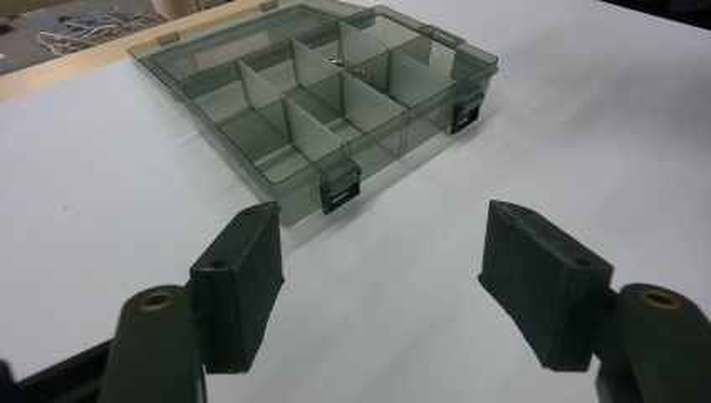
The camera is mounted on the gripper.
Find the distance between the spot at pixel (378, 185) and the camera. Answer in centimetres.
The spot at pixel (378, 185) appears at a camera distance of 24.2 cm.

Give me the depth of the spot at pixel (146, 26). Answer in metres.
The spot at pixel (146, 26) is at a depth of 1.827 m.

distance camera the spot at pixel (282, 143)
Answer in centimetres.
From where the picture was taken, the spot at pixel (282, 143) is about 26.1 cm away.

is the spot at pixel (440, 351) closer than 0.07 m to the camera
no

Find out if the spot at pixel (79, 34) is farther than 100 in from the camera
no

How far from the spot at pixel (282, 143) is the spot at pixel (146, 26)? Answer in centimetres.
The actual distance between the spot at pixel (146, 26) and the spot at pixel (282, 143) is close to 204.4 cm.

